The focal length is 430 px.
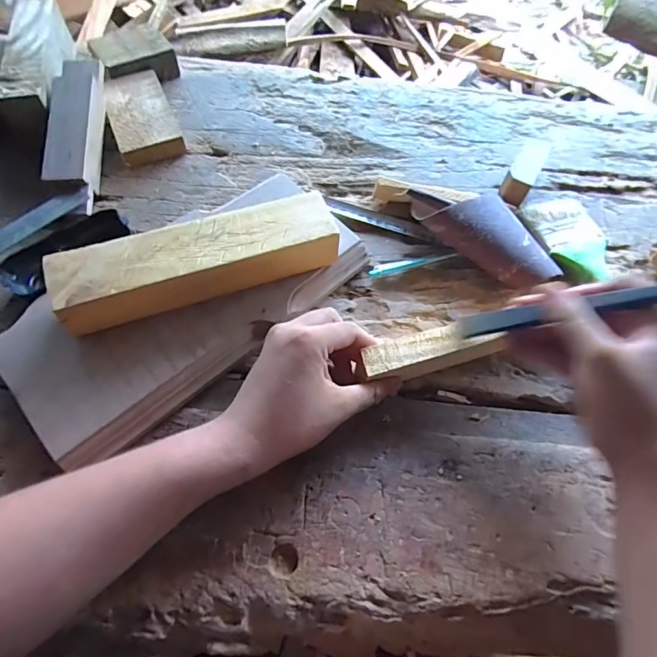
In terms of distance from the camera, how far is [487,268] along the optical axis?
409 millimetres

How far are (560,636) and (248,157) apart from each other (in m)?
0.511

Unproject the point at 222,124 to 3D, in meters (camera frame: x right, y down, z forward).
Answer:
(-0.127, -0.245, 0.505)

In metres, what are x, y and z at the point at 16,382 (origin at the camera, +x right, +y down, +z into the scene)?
(-0.239, 0.041, 0.331)

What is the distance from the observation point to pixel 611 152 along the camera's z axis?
518 millimetres

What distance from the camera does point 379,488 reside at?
32.3 centimetres

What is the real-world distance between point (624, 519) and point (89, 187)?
524 mm

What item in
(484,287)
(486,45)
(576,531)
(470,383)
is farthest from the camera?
(486,45)

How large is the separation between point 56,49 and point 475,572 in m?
0.657

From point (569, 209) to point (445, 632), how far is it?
1.328 feet

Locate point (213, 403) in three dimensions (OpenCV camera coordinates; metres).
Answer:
(-0.097, 0.062, 0.363)

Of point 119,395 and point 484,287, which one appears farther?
point 484,287

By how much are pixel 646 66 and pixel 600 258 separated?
86.81 inches

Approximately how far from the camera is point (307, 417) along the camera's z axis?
289 mm

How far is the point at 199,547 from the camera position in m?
0.297

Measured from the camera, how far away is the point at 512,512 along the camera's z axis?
317mm

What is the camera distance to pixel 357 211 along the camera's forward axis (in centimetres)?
45.2

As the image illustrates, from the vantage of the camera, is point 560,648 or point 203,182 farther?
point 203,182

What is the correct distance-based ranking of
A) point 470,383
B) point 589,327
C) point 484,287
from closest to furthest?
point 589,327
point 470,383
point 484,287

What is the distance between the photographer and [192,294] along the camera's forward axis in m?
0.358

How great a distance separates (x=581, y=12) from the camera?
6.986 ft

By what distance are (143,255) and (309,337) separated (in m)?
0.150
